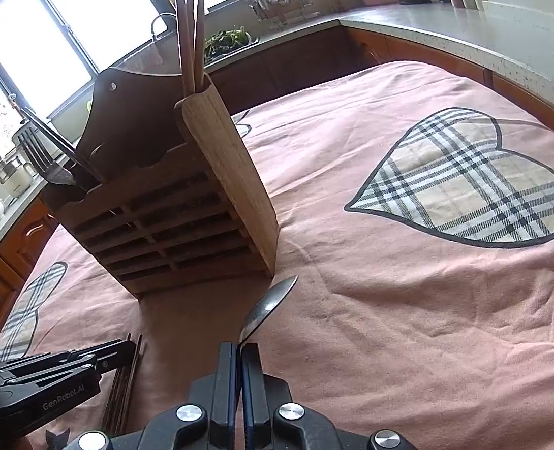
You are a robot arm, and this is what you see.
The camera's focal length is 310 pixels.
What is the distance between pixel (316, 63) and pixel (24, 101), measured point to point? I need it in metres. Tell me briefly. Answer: About 2.21 m, straight-line.
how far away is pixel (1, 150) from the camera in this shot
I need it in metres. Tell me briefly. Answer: Looks like 1.45 m.
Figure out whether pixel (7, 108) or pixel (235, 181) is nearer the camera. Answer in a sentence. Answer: It looks like pixel (235, 181) is nearer.
